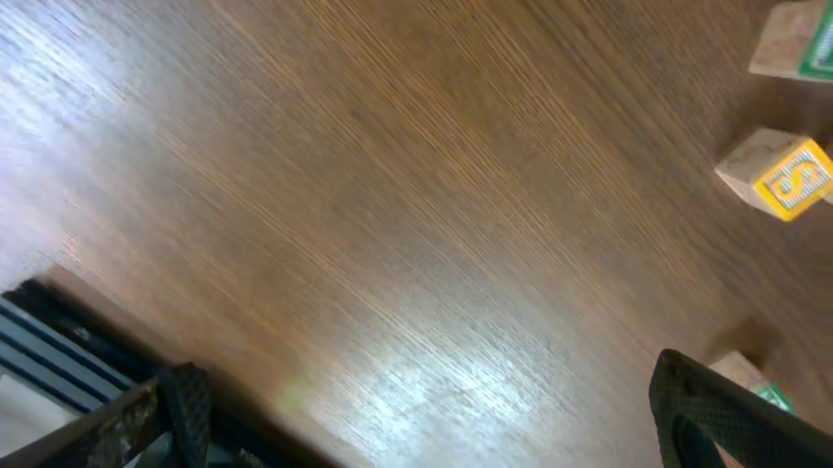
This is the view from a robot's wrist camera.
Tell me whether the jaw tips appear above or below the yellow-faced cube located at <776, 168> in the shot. below
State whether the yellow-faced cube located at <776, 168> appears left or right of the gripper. right
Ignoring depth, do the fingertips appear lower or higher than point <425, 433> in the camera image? higher
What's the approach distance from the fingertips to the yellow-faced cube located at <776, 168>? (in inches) 4.8 in
